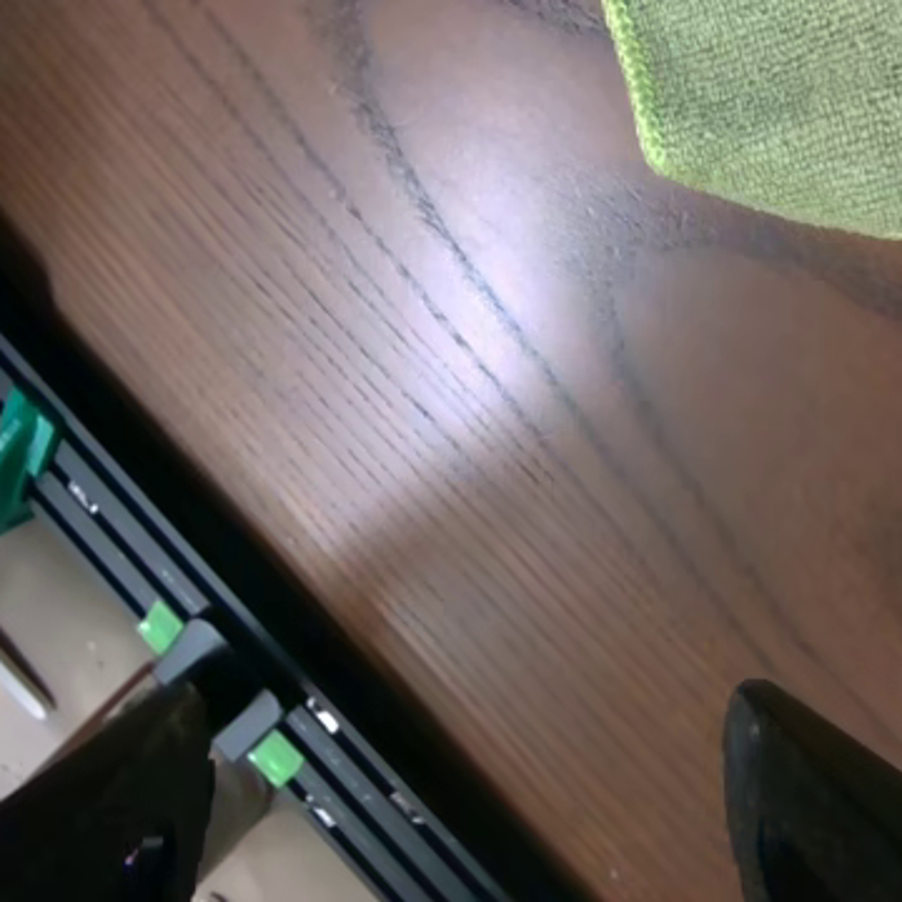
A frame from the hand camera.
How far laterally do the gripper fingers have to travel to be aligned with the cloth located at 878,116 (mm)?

76mm to the right.

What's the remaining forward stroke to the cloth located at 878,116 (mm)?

About 87mm.

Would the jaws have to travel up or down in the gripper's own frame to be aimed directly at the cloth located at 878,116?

Up.

